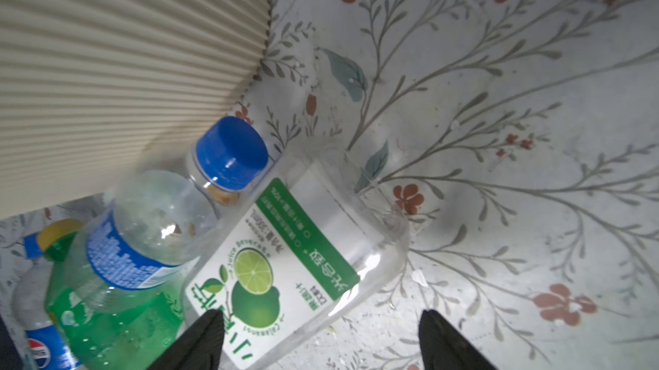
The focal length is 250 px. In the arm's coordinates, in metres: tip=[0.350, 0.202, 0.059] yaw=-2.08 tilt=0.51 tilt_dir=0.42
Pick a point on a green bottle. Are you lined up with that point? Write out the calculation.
Green bottle: at (116, 342)
Spot straight below the gripper: (328, 307)
Gap right in the picture ≈ -0.155 m
Gap up in the picture ≈ -0.066 m
Picture right, in the arm's axes = (cos(yaw), sin(yaw)) = (cos(-2.08), sin(-2.08)) = (-0.487, -0.873)
Picture up, in the arm's axes = (-sin(yaw), cos(yaw)) = (0.873, -0.487)
Move = gap right × picture right + gap up × picture up = -0.155 × (-0.487, -0.873) + (-0.066) × (0.873, -0.487) = (0.018, 0.167) m
Goal = tip + move = (0.350, 0.202) + (0.018, 0.167) = (0.368, 0.369) m
Distance to move = √(0.018² + 0.167²) = 0.168 m
Lined up (within 0.02 m)? 0.168 ≥ 0.02, so no
